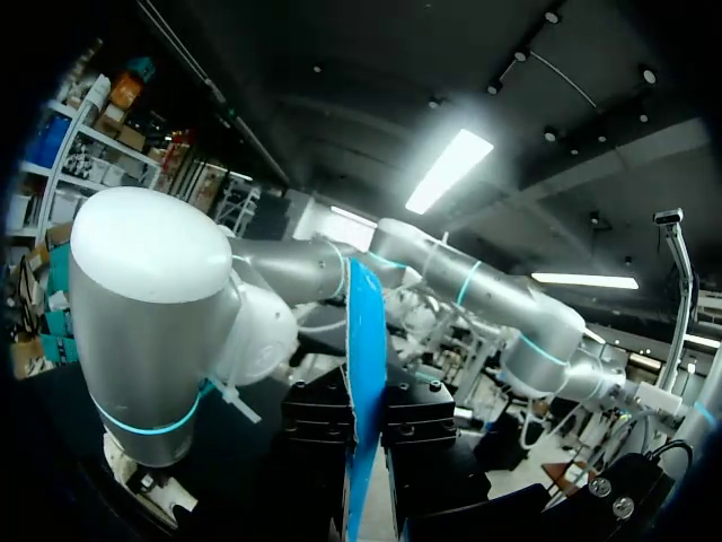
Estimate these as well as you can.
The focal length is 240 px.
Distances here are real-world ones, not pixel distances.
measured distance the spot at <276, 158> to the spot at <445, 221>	3.4 m.
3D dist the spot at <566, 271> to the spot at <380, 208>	4.1 m.
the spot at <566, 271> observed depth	3.4 m.
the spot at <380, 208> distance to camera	4.9 m.
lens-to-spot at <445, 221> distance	4.3 m.
